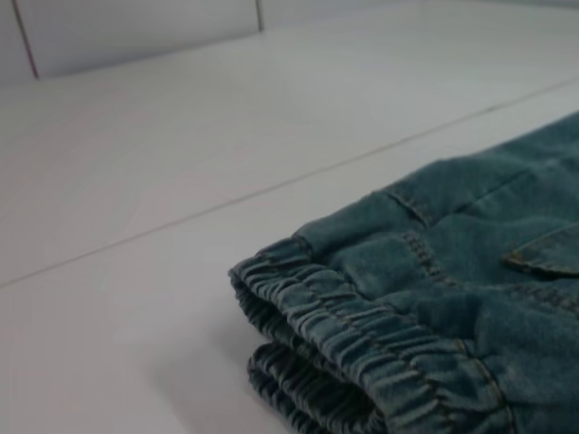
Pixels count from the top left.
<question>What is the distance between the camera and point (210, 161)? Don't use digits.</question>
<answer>Five hundred thirteen millimetres</answer>
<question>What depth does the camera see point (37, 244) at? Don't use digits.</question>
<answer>Four hundred seven millimetres</answer>
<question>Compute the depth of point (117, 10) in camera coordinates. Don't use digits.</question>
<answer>Eight hundred eighty-four millimetres</answer>
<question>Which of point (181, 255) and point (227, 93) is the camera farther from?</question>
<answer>Point (227, 93)</answer>
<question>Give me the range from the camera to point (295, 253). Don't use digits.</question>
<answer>Two hundred seventy-eight millimetres</answer>
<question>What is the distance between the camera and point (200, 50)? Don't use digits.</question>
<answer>Nine hundred forty-nine millimetres</answer>
